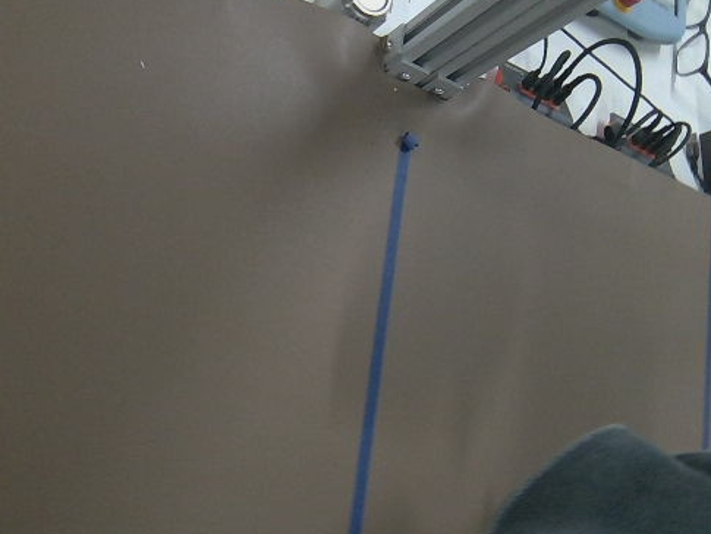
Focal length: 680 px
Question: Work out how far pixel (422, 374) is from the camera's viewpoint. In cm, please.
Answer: 51.1 cm

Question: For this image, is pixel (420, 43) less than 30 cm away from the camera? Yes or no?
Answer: no

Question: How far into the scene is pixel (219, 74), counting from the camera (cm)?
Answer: 46.1 cm

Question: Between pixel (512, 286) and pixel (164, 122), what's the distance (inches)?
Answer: 12.1 in

